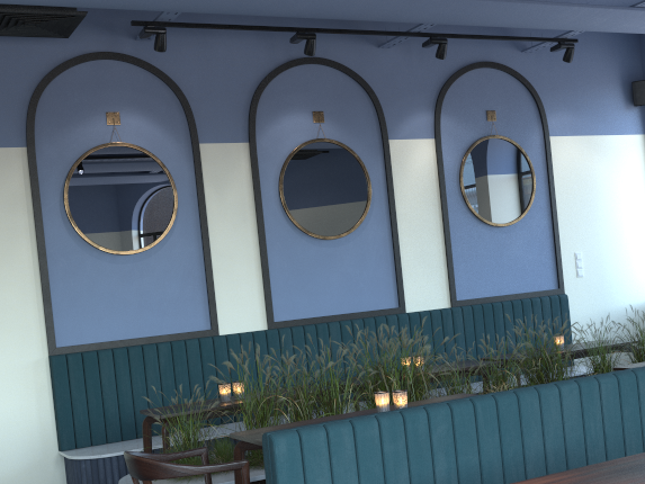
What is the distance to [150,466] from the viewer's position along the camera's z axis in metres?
4.48

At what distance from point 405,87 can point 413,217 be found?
1163 mm

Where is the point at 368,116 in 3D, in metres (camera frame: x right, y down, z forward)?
(0.41, -1.09, 8.75)

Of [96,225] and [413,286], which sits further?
[413,286]

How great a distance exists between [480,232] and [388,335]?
1385 millimetres

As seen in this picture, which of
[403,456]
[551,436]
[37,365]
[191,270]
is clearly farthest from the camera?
[191,270]

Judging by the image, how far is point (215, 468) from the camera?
449 cm

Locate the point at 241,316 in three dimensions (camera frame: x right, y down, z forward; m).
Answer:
(-0.65, 0.61, 8.11)

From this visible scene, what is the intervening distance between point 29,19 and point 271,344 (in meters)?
3.01

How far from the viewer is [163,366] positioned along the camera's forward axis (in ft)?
25.4

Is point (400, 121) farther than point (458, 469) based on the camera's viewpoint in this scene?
Yes

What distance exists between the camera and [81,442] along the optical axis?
7425 millimetres

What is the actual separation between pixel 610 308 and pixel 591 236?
2.46ft

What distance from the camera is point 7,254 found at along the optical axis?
291 inches

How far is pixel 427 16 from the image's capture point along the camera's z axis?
24.6 ft

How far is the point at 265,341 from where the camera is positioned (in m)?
8.09

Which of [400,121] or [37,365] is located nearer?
[37,365]

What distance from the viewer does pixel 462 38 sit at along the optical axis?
923cm

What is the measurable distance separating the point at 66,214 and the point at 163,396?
1542 mm

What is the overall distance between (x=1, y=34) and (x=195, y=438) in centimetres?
330

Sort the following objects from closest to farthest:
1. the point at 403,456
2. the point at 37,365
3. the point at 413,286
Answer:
the point at 403,456
the point at 37,365
the point at 413,286

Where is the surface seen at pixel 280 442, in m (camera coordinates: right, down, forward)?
(-0.15, 0.73, 3.61)

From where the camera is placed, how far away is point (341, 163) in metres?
8.59
